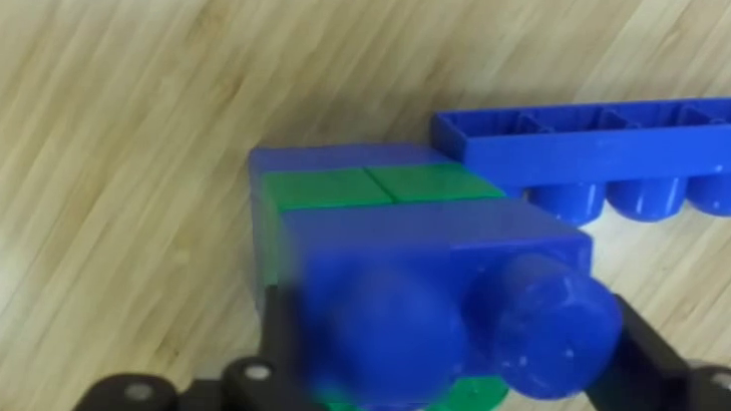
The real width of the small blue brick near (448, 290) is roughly 6.1cm.
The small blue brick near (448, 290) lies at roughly 15.2cm from the camera.
